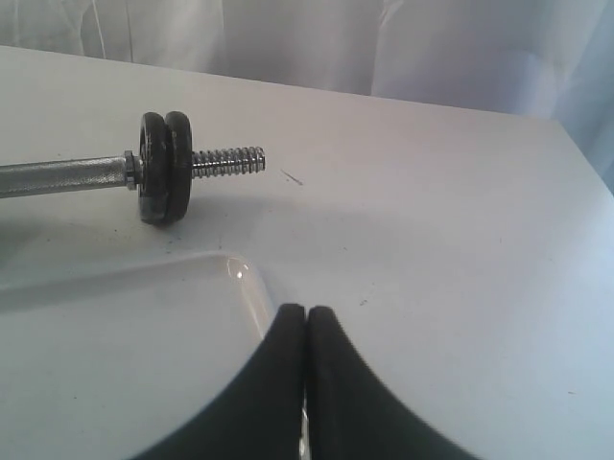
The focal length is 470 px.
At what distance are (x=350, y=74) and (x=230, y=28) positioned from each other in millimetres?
184

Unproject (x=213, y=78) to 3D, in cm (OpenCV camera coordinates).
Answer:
(-13.3, -18.9, 68.3)

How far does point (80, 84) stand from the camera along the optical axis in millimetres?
630

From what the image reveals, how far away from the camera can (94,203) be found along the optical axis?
42.0 cm

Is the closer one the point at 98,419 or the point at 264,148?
the point at 98,419

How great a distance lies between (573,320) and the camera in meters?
0.332

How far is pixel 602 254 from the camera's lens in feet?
1.298

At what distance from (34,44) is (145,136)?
54.9cm

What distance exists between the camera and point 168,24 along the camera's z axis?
0.696 metres

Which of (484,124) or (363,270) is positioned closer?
(363,270)

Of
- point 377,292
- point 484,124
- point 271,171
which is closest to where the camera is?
point 377,292

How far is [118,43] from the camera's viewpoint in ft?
2.374

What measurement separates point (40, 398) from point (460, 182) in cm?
39.3

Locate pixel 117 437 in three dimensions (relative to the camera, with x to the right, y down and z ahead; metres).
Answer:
(-0.099, 0.121, 0.252)

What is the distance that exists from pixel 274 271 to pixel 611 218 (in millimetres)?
318

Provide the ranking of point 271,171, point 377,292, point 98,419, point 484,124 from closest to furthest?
1. point 98,419
2. point 377,292
3. point 271,171
4. point 484,124

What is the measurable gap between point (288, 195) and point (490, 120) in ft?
1.047

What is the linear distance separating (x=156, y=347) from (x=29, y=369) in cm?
7.2

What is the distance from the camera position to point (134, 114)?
56.8 cm

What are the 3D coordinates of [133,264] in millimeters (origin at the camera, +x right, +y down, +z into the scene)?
(-131, 42, 361)

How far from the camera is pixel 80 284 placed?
344 millimetres

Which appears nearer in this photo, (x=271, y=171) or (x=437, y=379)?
(x=437, y=379)

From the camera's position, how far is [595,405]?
0.912ft
